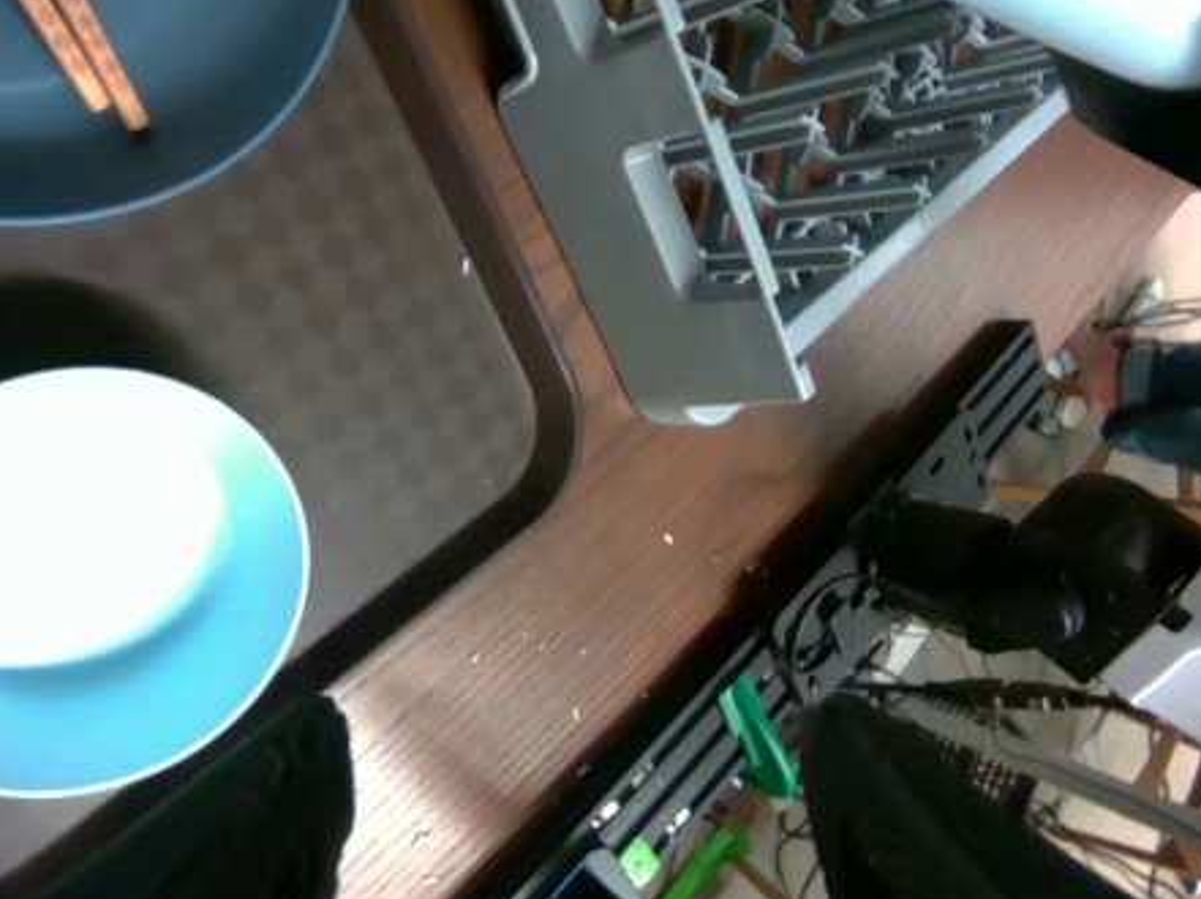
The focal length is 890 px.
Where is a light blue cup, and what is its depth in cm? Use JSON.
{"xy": [63, 565], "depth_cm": 27.7}
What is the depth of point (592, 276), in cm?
37.7
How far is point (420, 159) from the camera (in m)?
0.34
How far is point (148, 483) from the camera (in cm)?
28.7
